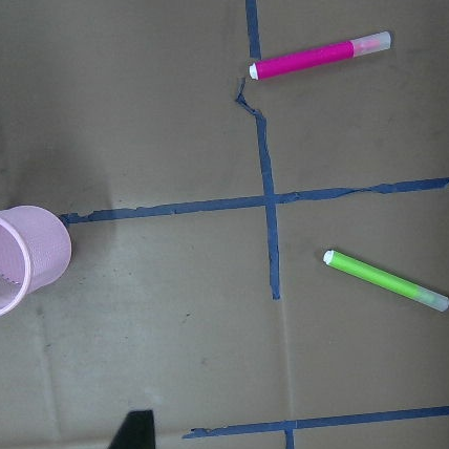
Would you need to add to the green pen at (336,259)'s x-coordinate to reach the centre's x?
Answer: no
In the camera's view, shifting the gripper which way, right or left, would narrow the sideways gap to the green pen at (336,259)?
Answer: right
